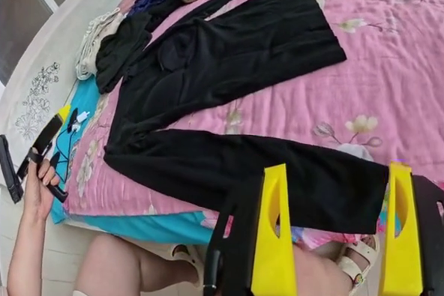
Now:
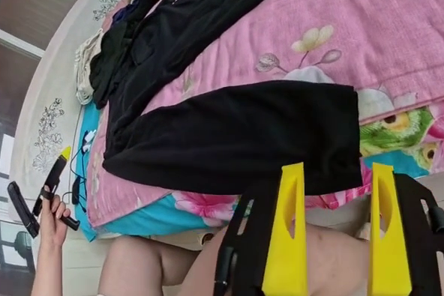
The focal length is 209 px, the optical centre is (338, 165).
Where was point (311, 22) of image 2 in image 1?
[361, 109]
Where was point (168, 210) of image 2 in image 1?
[187, 224]
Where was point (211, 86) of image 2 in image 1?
[265, 132]
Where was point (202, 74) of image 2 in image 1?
[254, 115]
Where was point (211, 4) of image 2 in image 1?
[259, 43]
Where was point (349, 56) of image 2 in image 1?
[387, 145]
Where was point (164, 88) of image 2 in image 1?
[205, 110]
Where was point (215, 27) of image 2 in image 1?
[270, 75]
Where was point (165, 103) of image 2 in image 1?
[206, 127]
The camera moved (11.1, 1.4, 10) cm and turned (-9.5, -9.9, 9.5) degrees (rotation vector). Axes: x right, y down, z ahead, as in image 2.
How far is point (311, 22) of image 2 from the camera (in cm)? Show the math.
Same point in image 1: (361, 109)
Lens distortion: too large to triangulate
Depth by eye ≈ 22.6 cm
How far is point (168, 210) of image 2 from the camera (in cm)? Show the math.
Same point in image 1: (187, 224)
Lens distortion: too large to triangulate
Depth by eye ≈ 33.1 cm
